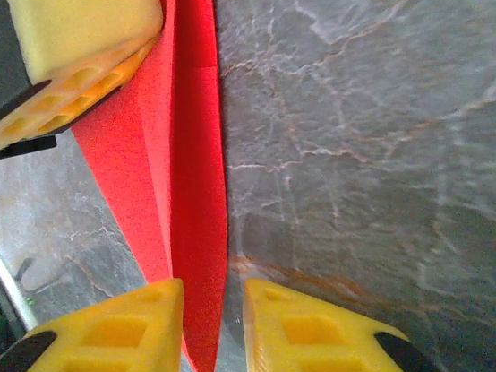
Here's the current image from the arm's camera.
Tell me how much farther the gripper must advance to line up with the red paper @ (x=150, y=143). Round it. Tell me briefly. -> 0.04 m more.
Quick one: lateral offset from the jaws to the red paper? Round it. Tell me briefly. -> Just about 0.02 m to the left.
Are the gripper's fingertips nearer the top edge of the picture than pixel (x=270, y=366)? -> Yes.
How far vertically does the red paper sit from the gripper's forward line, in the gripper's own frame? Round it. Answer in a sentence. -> It's 0.03 m up.
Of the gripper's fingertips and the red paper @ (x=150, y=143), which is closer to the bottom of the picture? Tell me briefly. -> The gripper's fingertips are nearer the bottom of the picture than the red paper @ (x=150, y=143).
